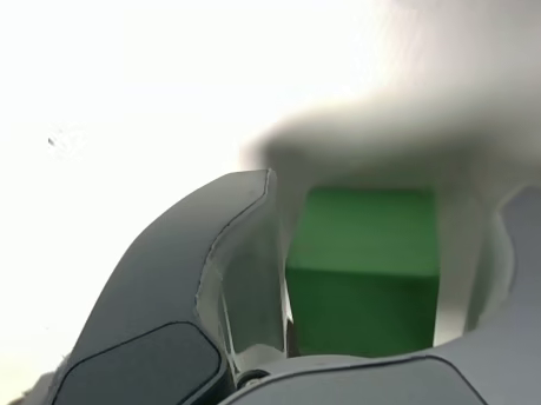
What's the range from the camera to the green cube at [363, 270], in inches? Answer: 4.5 inches
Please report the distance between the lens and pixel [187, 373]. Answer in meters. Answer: 0.066 meters
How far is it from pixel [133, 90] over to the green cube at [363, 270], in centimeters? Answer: 9.1 centimeters
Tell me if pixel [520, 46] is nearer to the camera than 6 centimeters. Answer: no
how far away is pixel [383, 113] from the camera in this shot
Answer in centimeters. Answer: 13.2 centimeters
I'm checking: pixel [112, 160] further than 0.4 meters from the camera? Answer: no
